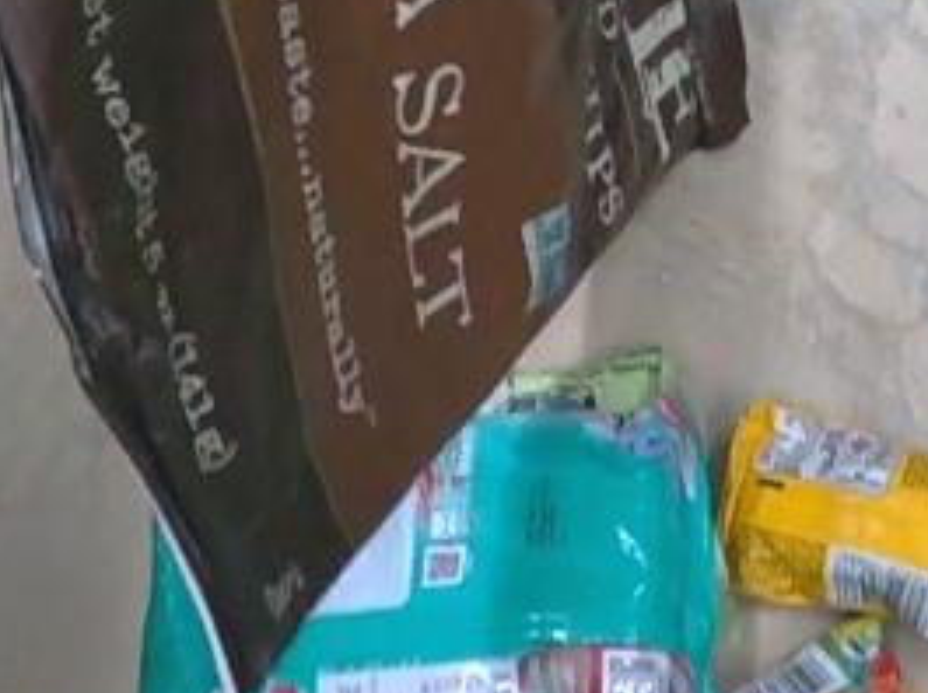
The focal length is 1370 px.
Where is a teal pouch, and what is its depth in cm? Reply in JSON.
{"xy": [495, 687], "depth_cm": 35.7}
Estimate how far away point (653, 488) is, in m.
0.37
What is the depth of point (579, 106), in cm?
32.9
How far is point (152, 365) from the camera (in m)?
0.23
